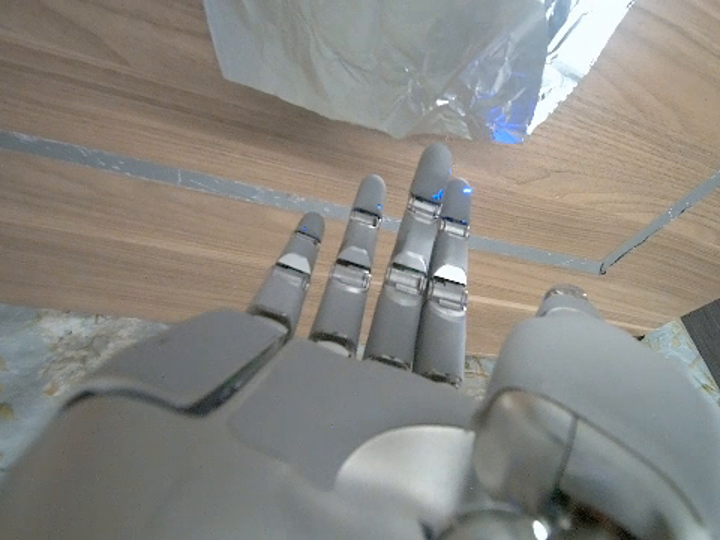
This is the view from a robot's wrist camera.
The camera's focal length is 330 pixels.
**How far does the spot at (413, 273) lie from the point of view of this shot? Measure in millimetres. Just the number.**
122

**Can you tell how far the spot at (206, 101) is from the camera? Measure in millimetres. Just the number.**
241

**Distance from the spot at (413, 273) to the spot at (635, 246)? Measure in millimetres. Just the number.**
335

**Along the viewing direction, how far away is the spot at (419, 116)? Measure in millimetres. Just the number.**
231

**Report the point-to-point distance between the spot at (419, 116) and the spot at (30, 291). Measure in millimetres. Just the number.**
485

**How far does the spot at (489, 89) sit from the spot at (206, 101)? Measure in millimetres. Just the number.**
185

